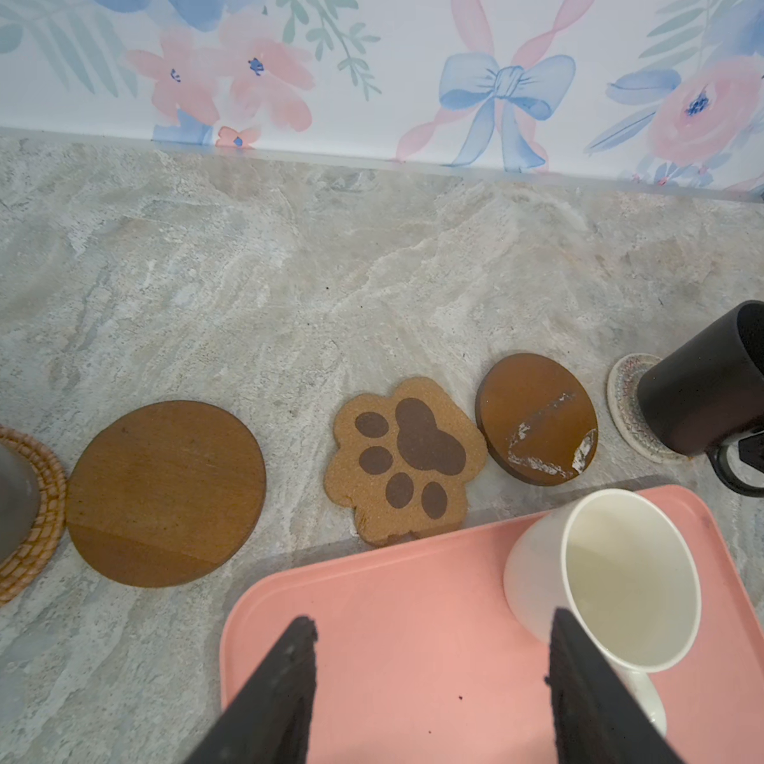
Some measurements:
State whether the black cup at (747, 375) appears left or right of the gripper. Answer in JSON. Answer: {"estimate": "right"}
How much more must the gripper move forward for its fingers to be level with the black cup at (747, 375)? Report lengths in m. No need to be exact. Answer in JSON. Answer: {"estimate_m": 0.20}
